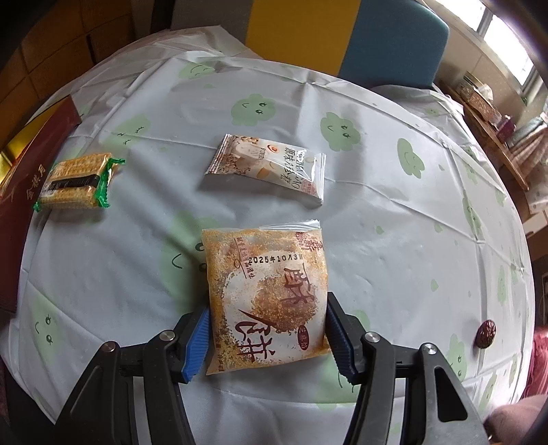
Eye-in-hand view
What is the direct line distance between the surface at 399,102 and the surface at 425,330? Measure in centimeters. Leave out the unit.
75.3
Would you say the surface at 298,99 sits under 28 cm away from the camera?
Yes
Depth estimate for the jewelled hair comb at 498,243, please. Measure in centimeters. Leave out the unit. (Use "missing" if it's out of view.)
missing
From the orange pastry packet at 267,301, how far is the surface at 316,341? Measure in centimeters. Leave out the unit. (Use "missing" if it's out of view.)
3.2
